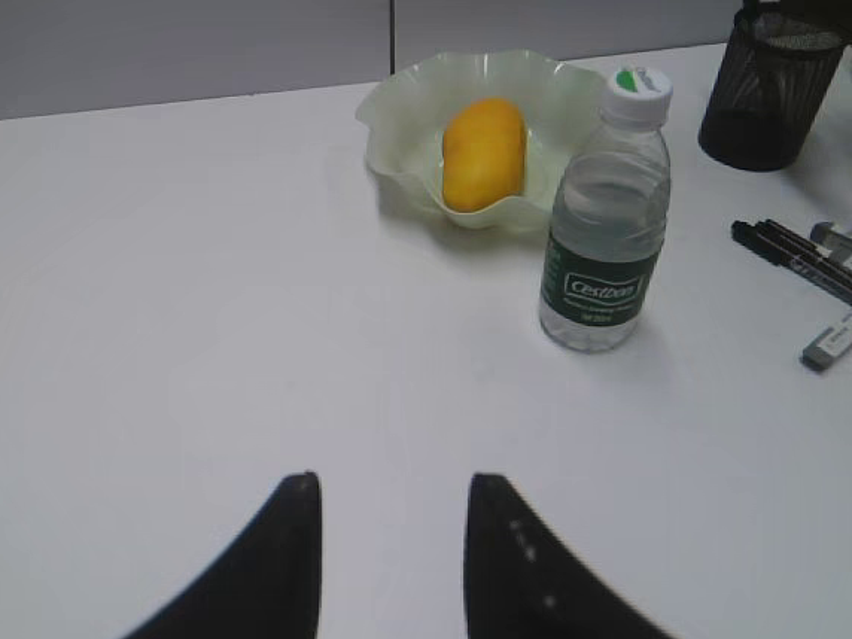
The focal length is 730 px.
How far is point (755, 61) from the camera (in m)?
0.523
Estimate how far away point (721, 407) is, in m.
0.421
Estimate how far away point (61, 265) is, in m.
0.524
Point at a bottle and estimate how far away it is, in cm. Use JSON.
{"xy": [608, 219], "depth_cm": 38.5}
